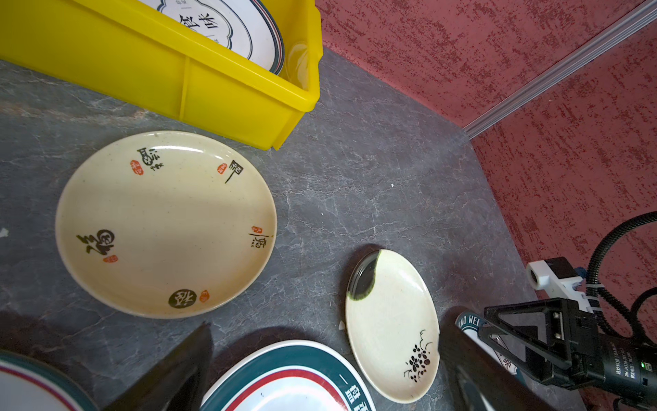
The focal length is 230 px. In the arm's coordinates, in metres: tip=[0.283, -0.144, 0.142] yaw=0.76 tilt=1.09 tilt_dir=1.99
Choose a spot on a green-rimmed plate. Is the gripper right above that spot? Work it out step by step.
Green-rimmed plate: pixel (295, 374)
Spot straight below the gripper: (237, 344)
Error right in the picture ≈ 0.049 m
Error up in the picture ≈ -0.021 m
Picture right, in the arm's axes = (cos(yaw), sin(yaw)) = (cos(0.76), sin(0.76)) = (0.725, 0.689)
Picture up, in the arm's axes = (-sin(yaw), cos(yaw)) = (-0.689, 0.725)
Move = error right × picture right + error up × picture up = 0.049 × (0.725, 0.689) + (-0.021) × (-0.689, 0.725) = (0.050, 0.019) m
Target = tip + move = (0.283, -0.144) + (0.050, 0.019) = (0.333, -0.125) m
Distance to move = √(0.050² + 0.019²) = 0.053 m
Lined up (within 0.02 m)? 0.053 ≥ 0.02, so no
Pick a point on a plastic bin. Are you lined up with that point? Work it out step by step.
Plastic bin: pixel (113, 46)
Spot straight below the gripper: (237, 344)
Error right in the picture ≈ -0.137 m
Error up in the picture ≈ 0.176 m
Picture right, in the arm's axes = (cos(yaw), sin(yaw)) = (cos(0.76), sin(0.76)) = (0.725, 0.689)
Picture up, in the arm's axes = (-sin(yaw), cos(yaw)) = (-0.689, 0.725)
Move = error right × picture right + error up × picture up = -0.137 × (0.725, 0.689) + 0.176 × (-0.689, 0.725) = (-0.221, 0.033) m
Target = tip + move = (0.283, -0.144) + (-0.221, 0.033) = (0.062, -0.111) m
Distance to move = √((-0.221)² + 0.033²) = 0.223 m
Lined up (within 0.02 m)? 0.223 ≥ 0.02, so no
